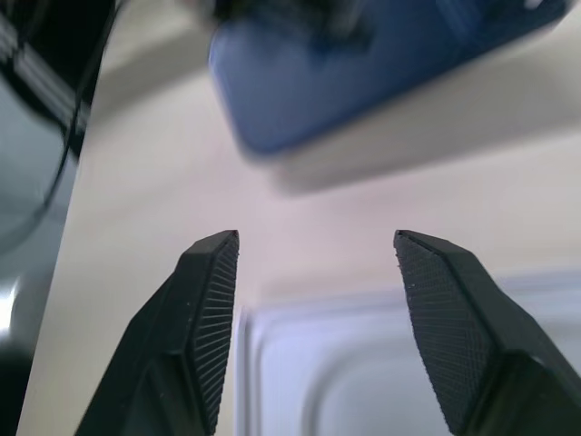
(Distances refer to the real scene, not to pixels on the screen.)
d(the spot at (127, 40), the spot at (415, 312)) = 37 centimeters
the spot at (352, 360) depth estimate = 14 centimeters
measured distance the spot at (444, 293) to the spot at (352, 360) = 8 centimeters
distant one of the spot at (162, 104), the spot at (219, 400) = the spot at (162, 104)
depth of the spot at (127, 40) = 34 centimeters
